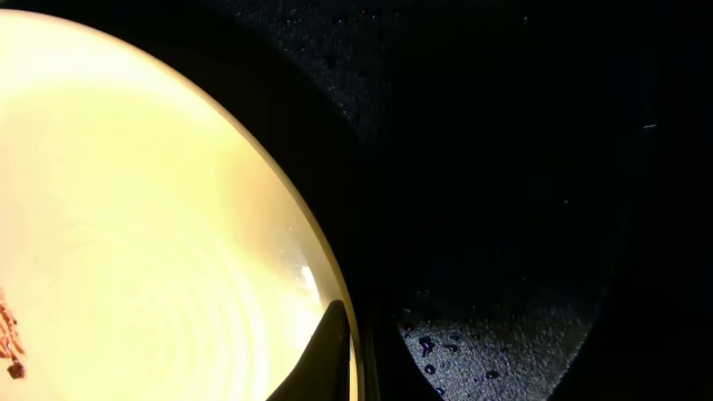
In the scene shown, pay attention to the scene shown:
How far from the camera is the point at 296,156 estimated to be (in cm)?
9.5

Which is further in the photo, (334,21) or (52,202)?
(52,202)

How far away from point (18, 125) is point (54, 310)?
2.53 inches

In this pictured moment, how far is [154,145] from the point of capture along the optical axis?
0.102 metres

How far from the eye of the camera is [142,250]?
111 mm

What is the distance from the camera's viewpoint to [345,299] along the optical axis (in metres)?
0.095

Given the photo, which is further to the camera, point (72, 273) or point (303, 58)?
point (72, 273)

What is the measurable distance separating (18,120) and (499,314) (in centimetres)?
15.2

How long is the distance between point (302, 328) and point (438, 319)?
3.8cm

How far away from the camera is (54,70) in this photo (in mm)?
104

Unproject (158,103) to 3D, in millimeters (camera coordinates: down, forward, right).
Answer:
(-26, 99, -53)

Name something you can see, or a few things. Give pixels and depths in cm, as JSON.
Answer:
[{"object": "tray floor", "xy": [468, 357], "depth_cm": 9.8}]

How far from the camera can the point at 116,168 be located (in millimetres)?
107

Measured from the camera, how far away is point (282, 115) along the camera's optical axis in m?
0.093

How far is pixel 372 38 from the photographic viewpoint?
0.278 ft

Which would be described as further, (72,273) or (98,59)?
(72,273)

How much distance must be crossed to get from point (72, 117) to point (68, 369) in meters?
0.094

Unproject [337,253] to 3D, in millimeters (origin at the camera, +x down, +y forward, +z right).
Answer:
(15, 99, -4)
